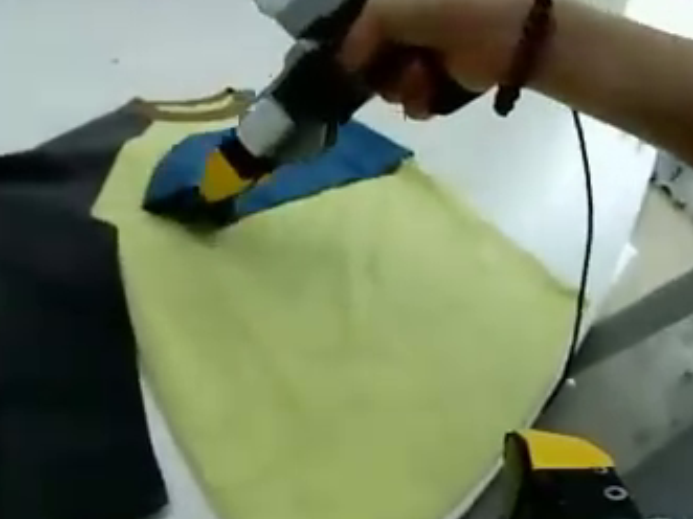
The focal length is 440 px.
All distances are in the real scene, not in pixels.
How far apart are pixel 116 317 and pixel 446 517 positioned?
0.680ft

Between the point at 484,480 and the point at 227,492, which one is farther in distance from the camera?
the point at 484,480

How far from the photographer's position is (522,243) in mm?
435

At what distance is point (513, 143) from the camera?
68.0 centimetres

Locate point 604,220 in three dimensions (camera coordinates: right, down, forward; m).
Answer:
(0.392, -0.052, 0.585)

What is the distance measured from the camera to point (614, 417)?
305 millimetres

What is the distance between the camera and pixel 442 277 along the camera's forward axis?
34.4 cm

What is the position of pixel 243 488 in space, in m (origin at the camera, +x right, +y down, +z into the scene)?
(-0.042, 0.104, 0.179)

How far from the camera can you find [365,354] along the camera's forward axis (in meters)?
0.262

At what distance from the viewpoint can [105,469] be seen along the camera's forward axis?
15.8 centimetres

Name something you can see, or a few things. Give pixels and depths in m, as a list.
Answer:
- shirt (333, 360): 0.250 m

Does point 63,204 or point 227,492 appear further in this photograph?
point 63,204

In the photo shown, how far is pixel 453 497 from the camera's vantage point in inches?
8.29

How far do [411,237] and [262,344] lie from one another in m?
0.176

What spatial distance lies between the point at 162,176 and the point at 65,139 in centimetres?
11.3

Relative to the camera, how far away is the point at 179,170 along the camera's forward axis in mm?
298

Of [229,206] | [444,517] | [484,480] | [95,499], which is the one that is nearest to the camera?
[95,499]

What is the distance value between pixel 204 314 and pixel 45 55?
0.475 metres
